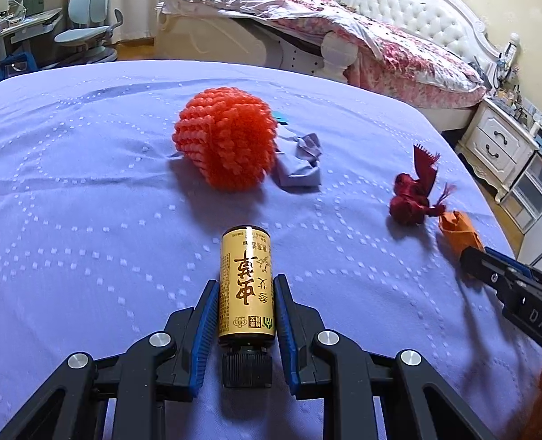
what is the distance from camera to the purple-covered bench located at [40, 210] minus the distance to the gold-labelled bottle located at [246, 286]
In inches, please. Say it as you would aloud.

one inch

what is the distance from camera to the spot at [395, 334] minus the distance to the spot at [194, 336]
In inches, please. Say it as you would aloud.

two inches

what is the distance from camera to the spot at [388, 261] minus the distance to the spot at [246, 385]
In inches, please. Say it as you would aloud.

three inches

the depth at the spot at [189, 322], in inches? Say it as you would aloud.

three inches

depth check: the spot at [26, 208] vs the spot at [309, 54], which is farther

the spot at [309, 54]

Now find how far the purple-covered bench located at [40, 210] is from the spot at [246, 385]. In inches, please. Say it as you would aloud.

six inches

